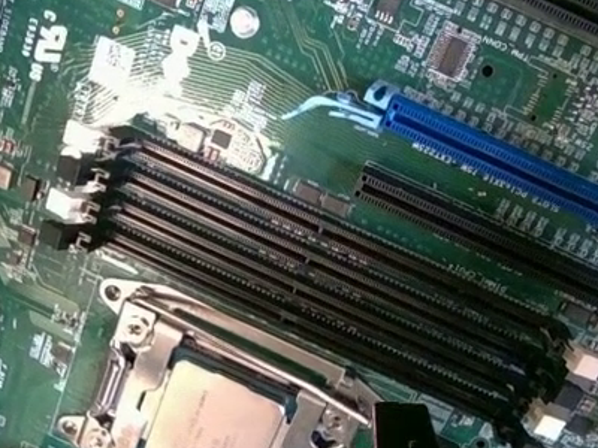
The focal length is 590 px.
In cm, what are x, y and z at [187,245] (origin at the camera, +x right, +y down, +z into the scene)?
(-3.2, 0.7, 17.7)

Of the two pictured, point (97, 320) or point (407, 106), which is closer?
point (407, 106)

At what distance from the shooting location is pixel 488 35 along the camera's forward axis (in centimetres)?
15.0

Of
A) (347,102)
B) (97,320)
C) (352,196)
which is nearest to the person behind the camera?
(347,102)

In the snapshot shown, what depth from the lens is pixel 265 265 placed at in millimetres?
176

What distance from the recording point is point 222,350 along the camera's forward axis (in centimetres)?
18.3

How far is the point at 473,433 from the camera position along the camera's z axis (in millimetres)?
177

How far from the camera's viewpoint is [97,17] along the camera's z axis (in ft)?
0.56

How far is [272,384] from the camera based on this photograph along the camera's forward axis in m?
0.18

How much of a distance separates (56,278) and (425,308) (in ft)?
0.39

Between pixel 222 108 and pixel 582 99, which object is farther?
pixel 222 108

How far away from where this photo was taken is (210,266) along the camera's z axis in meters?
0.18

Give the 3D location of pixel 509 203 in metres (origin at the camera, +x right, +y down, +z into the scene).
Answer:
(0.058, -0.006, 0.158)

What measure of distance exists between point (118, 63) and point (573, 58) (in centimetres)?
12.4

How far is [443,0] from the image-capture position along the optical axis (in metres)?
0.15

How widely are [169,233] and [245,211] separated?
0.02m

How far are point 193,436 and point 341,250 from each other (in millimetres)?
78

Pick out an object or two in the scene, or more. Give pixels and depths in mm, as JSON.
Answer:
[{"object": "green motherboard", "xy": [12, 175], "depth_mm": 188}, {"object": "cpu", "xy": [208, 424], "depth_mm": 187}]
